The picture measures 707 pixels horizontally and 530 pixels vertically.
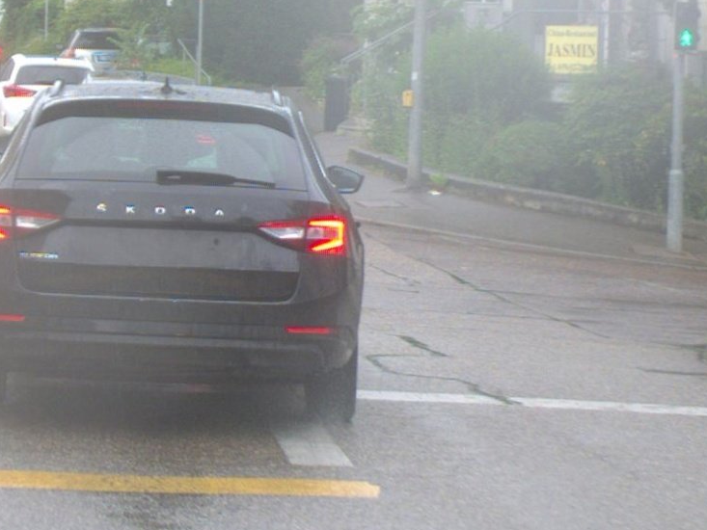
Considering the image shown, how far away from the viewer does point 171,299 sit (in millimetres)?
13194

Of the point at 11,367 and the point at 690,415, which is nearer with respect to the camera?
the point at 11,367

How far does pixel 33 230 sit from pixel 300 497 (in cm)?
193

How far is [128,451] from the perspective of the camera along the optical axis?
43.3 feet

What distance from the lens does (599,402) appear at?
16675 mm

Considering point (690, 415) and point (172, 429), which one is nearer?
point (172, 429)

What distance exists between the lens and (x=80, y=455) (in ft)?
42.8

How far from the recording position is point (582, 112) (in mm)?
50142

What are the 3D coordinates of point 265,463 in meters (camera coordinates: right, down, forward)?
(-0.35, 0.79, 13.22)

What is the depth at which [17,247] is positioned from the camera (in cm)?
1339

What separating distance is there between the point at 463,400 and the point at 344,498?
171 inches

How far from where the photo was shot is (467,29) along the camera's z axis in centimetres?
4648

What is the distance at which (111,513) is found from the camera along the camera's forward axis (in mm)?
11265

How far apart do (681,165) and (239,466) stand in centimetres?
2960

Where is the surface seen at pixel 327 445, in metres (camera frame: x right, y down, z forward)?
(-0.11, 0.75, 13.84)

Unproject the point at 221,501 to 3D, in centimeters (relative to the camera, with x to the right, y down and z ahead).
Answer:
(-48, 85, 1199)

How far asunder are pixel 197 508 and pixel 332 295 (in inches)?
40.7

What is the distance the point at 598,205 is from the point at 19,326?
26.5m

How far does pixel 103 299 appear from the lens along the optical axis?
43.5 ft

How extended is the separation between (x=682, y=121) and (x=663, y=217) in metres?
1.81
